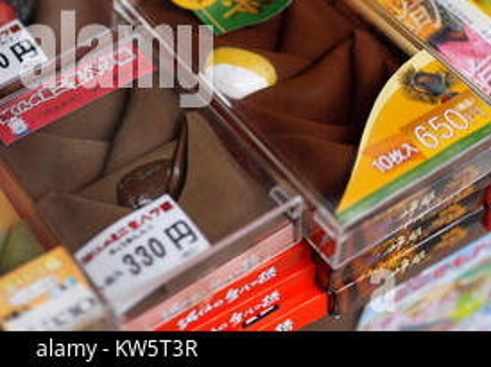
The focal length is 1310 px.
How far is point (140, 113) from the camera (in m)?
0.526
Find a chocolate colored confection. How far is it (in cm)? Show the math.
Pixel: (122, 156)
Opposite edges: (0, 153), (266, 192)
Span in pixels = √((266 - 0)² + (192 - 153)²) = 269 px
Actual span ≈ 10.4 cm
Depth = focal length · actual span / span in pixels = 1310 · 10.4 / 269 = 50.6 cm
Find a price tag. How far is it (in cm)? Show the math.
Pixel: (140, 251)
Opposite edges: (94, 281), (190, 221)
Span in pixels = √((190 - 94)² + (281 - 221)²) = 113 px
Actual span ≈ 4.2 cm
Depth = focal length · actual span / span in pixels = 1310 · 4.2 / 113 = 48.7 cm
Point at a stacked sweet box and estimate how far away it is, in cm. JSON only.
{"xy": [327, 97], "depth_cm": 52.9}
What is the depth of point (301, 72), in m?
0.540
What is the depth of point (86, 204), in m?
0.495
